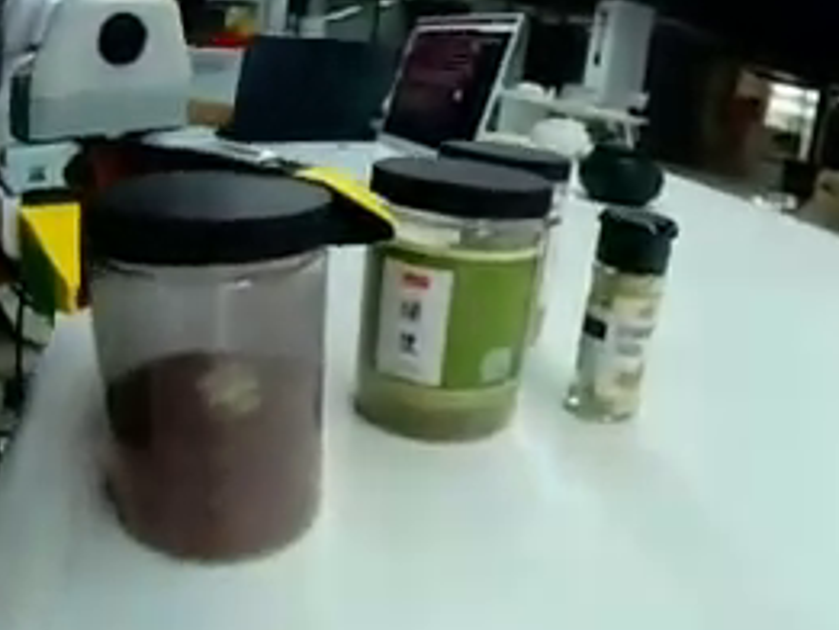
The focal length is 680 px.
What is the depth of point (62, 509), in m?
0.218
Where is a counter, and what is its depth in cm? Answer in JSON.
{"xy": [814, 509], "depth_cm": 30.5}
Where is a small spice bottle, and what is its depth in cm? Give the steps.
Position in the image: (615, 316)
Endpoints: (602, 418), (640, 209)
Apparent span = √((640 - 602)² + (418 - 209)²) = 212 px
Real span ≈ 11.1 cm
Distance from the camera = focal length × real span / apparent span = 680 × 11.1 / 212 = 35.6 cm
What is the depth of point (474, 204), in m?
0.275
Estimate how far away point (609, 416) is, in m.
0.359
